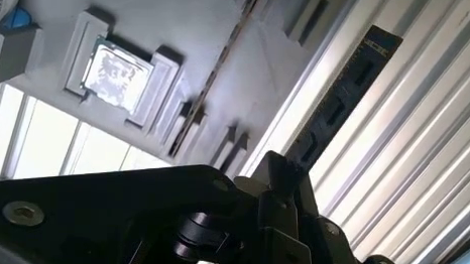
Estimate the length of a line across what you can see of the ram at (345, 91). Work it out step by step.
Actual span ≈ 5.1 cm
Edges: (296, 163), (387, 32)
Apparent span = √((387 − 296)² + (163 − 32)²) = 160 px
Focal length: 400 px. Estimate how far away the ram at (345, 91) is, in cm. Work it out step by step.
Distance = focal length × actual span / apparent span = 400 × 5.1 / 160 = 12.7 cm
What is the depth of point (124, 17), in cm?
24.7
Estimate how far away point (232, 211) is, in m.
0.11
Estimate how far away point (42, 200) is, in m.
0.08
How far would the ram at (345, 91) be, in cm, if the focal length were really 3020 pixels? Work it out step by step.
Distance = focal length × actual span / apparent span = 3020 × 5.1 / 160 = 96.3 cm
